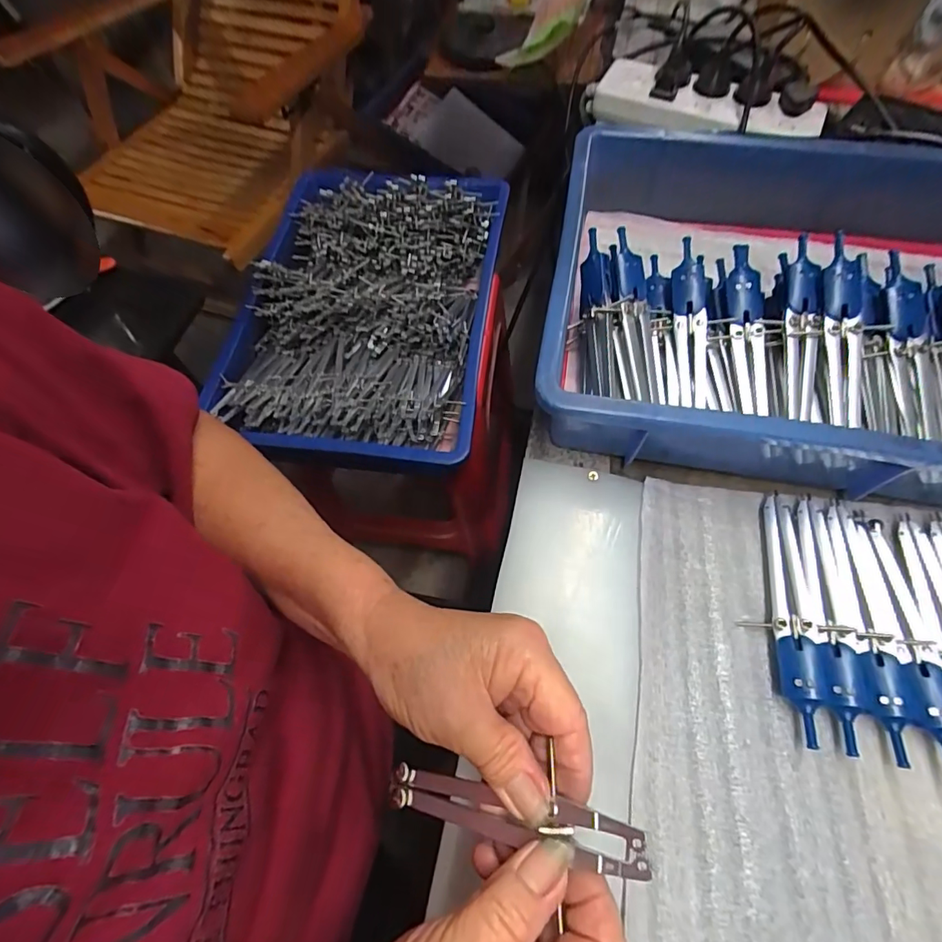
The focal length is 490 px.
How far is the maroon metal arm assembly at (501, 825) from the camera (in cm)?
19.9
